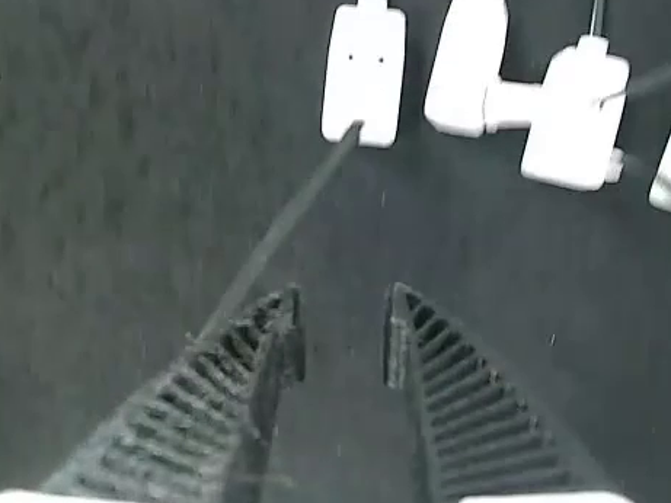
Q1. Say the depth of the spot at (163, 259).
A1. 11.2 inches

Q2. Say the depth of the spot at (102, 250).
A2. 11.2 inches

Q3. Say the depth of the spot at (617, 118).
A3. 9.9 inches

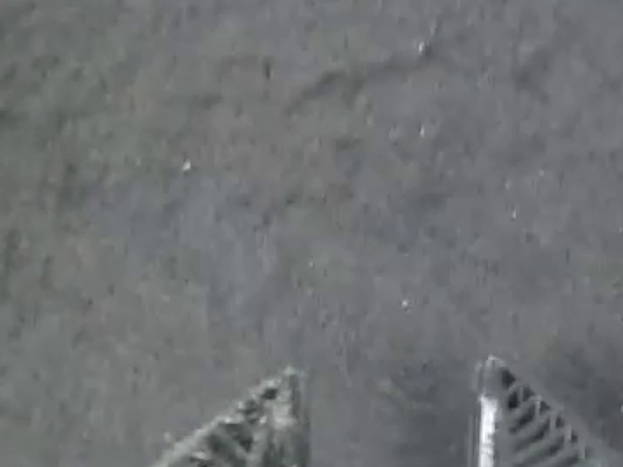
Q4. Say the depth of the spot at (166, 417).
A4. 6.1 inches

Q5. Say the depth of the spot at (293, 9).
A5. 6.4 inches

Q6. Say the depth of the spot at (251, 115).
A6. 6.3 inches

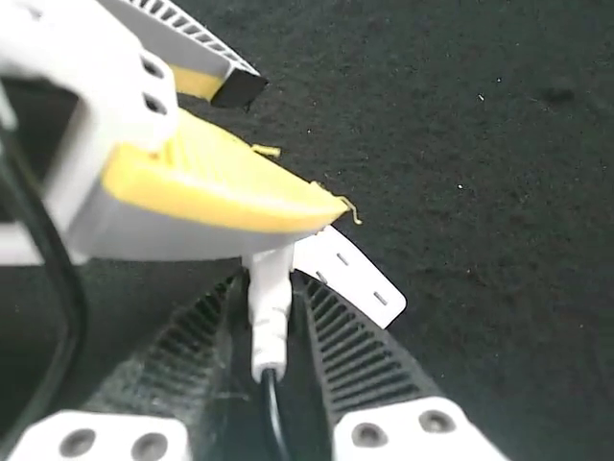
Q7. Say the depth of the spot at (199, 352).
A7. 3.7 inches

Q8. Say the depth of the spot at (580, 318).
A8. 8.1 inches

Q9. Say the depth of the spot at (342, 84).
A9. 9.6 inches

